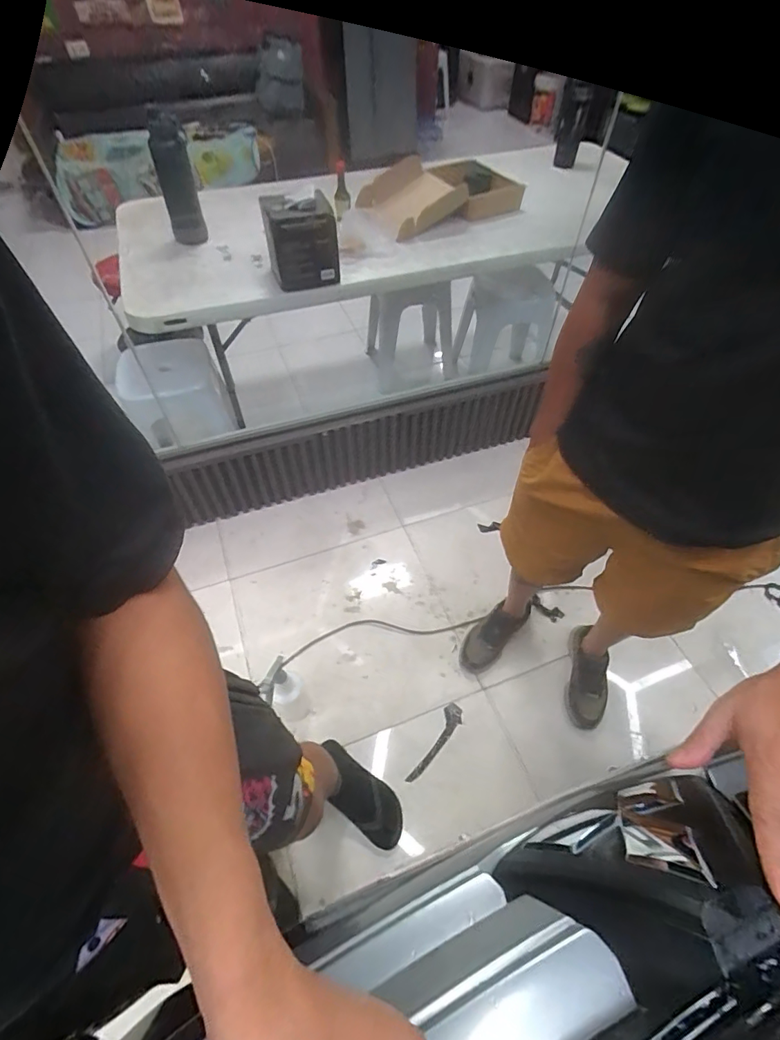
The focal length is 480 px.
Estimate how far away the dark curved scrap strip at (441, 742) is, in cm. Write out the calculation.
Endpoints: (455, 703), (410, 783)
Actual size: about 24.2 cm
Apparent size = sqrt((455 - 410)^2 + (783 - 703)^2) = 92 px
Distance = focal length * actual size / apparent size = 480 * 24.2 / 92 = 126.3 cm
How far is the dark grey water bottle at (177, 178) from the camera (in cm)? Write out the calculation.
Endpoints: (159, 111), (191, 245)
Actual size: about 36.9 cm
Apparent size = sqrt((191 - 159)^2 + (245 - 111)^2) = 138 px
Distance = focal length * actual size / apparent size = 480 * 36.9 / 138 = 128.3 cm
